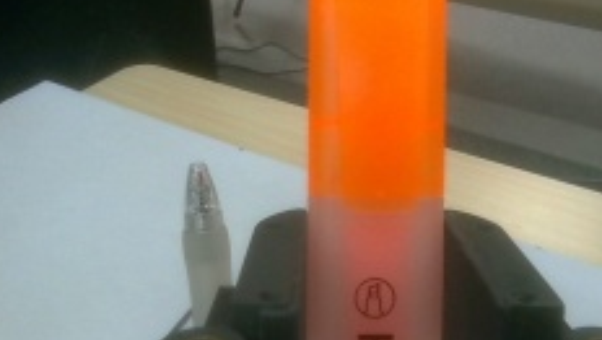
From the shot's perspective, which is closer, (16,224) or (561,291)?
(561,291)

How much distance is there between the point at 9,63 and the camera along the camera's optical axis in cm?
83.5

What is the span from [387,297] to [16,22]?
0.901m

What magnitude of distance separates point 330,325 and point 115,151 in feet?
1.122

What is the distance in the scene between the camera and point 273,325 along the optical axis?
0.221 ft

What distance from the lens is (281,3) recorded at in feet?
8.157

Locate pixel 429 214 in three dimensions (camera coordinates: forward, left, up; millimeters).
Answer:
(79, -18, -6)

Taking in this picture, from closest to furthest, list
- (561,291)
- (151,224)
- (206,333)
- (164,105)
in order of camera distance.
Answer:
(206,333) < (561,291) < (151,224) < (164,105)

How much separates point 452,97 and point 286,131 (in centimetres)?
149.7

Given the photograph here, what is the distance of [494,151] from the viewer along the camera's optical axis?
1.590 m

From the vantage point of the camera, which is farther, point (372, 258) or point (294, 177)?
point (294, 177)

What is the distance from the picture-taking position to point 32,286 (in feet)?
0.964

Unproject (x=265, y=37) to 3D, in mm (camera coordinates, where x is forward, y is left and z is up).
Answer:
(2225, 132, 504)

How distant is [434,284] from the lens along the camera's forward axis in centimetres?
8.0

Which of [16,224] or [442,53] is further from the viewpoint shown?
[16,224]

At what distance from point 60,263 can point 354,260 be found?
270 mm

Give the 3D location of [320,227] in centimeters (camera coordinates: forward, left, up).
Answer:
(8.1, -0.3, -0.8)

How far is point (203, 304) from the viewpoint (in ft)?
0.460

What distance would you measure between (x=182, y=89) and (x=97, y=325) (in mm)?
279

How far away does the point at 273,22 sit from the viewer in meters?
2.342

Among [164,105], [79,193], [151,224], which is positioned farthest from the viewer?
[164,105]

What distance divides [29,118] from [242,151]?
17.0 centimetres

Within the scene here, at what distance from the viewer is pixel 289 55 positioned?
82.70 inches
